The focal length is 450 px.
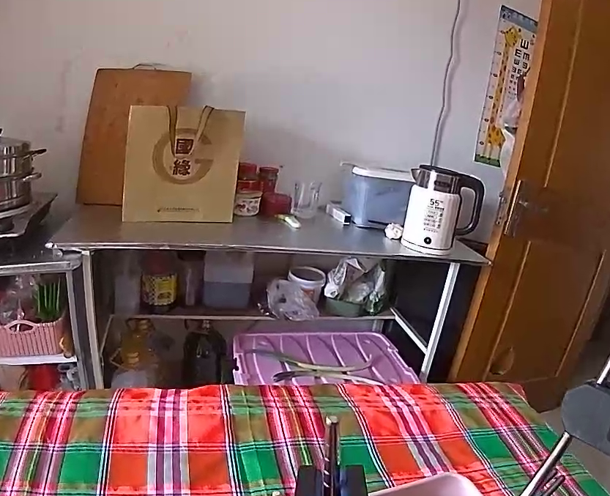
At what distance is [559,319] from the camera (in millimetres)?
1556

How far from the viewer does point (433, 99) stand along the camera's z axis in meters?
1.572

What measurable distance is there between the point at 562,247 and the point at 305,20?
116.9cm

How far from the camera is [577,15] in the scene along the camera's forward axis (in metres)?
1.108

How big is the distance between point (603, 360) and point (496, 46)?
2.073 metres

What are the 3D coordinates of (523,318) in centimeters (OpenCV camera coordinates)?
(78.0, 22.1, 146.2)

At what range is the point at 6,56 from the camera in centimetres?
115.0

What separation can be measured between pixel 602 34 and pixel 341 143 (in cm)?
101.4

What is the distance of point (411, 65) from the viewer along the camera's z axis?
1514 mm

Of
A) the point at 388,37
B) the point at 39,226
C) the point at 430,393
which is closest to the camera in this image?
the point at 430,393

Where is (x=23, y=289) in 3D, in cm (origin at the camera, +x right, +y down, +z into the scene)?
(-74.4, 6.2, 102.7)

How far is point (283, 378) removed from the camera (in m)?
1.236

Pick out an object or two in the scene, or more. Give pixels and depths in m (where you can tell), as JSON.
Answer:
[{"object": "white kettle", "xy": [439, 212], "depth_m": 1.199}, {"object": "brown paper bag", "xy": [182, 165], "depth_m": 1.174}, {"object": "open wooden door", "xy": [567, 156], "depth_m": 1.281}, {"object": "thin upright utensil", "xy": [332, 443]}]

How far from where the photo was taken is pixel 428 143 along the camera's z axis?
162.3cm

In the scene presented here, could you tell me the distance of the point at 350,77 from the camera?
1.483 m

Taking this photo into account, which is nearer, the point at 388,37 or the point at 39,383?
the point at 39,383

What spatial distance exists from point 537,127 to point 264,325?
109.0cm

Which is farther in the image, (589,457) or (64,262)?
(589,457)
